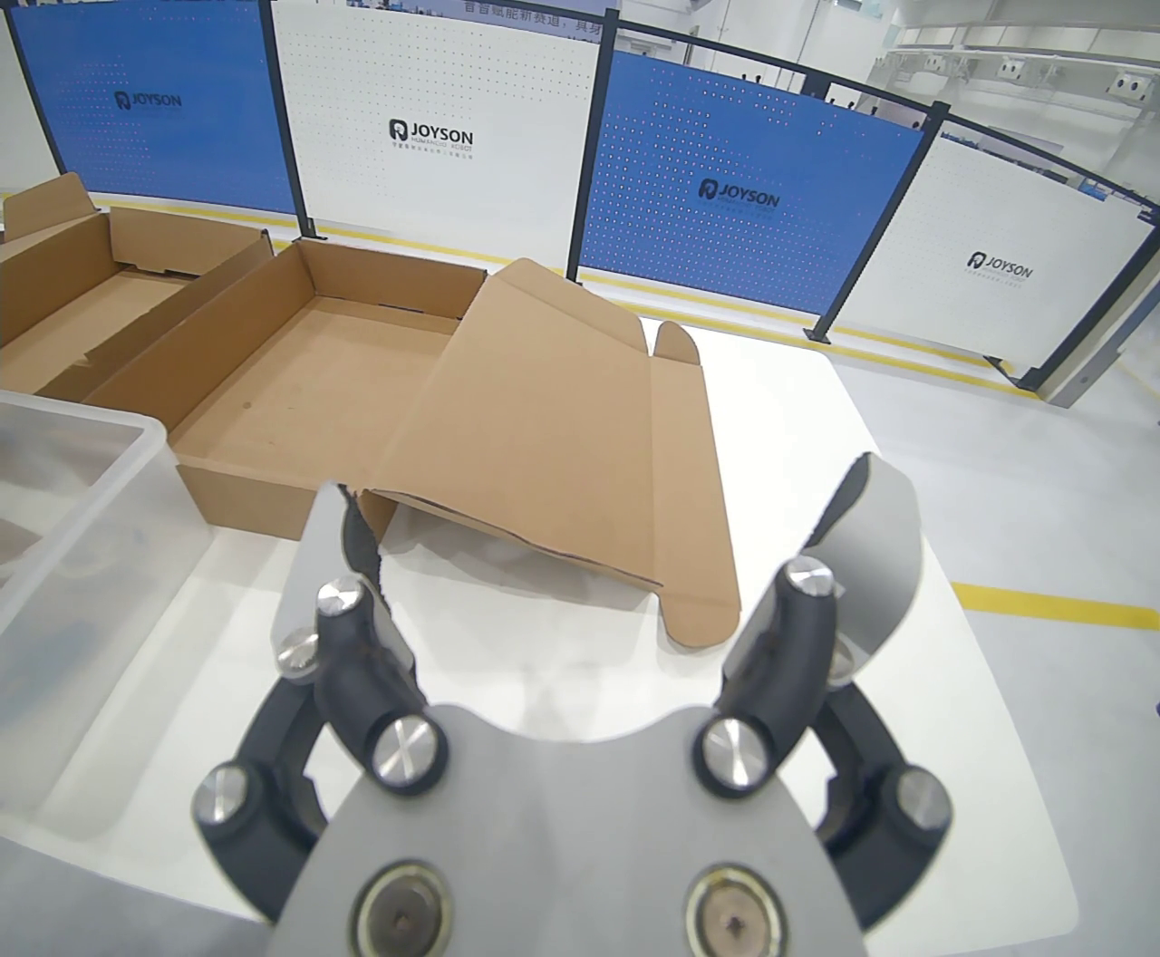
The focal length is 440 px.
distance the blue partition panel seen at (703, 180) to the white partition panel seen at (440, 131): 49.9 inches
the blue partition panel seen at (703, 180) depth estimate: 79.8 inches
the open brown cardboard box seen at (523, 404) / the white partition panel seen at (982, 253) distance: 111.6 inches
